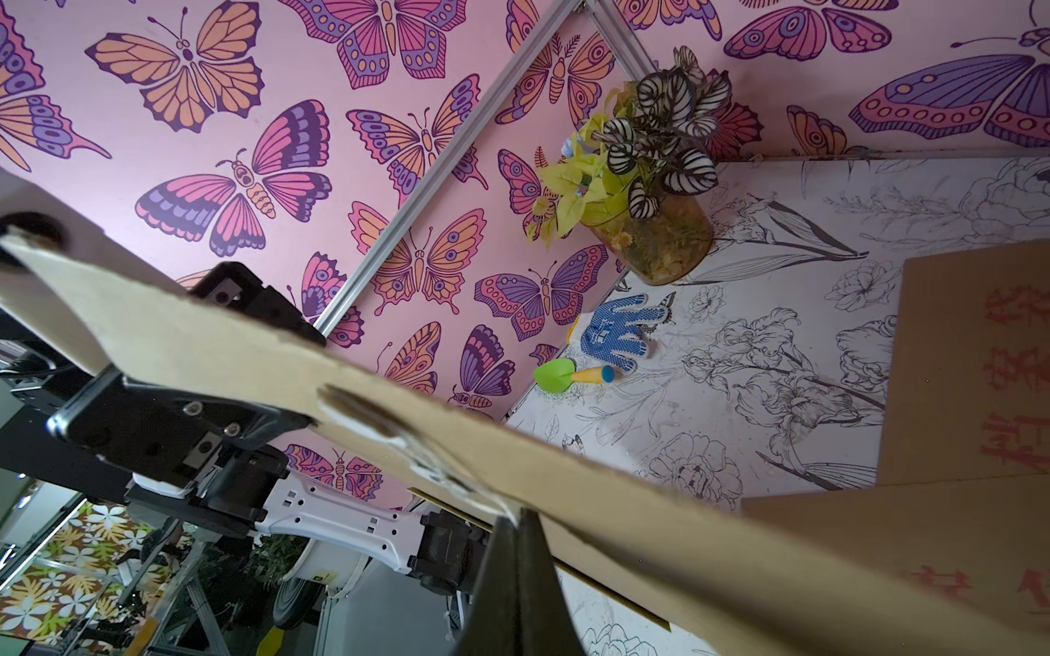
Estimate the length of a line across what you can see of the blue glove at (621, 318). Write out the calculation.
Real size ≈ 12.8 cm
Edges: (599, 359), (633, 296)
Size in the image = √((633 - 599)² + (359 - 296)²) = 72 px
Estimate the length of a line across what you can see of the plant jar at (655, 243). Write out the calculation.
Real size ≈ 15.3 cm
Edges: (619, 258), (709, 222)
Size in the image = √((709 - 619)² + (258 - 222)²) = 97 px
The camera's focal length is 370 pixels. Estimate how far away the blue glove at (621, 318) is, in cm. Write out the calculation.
Distance = focal length × real size / size in the image = 370 × 12.8 / 72 = 65.8 cm
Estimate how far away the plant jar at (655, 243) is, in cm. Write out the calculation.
Distance = focal length × real size / size in the image = 370 × 15.3 / 97 = 58.4 cm
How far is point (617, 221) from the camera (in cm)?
55.4
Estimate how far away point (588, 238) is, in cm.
78.6
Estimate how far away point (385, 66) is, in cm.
59.4
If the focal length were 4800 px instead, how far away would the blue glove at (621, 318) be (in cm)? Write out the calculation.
Distance = focal length × real size / size in the image = 4800 × 12.8 / 72 = 853.3 cm
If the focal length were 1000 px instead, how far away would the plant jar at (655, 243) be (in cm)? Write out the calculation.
Distance = focal length × real size / size in the image = 1000 × 15.3 / 97 = 157.7 cm
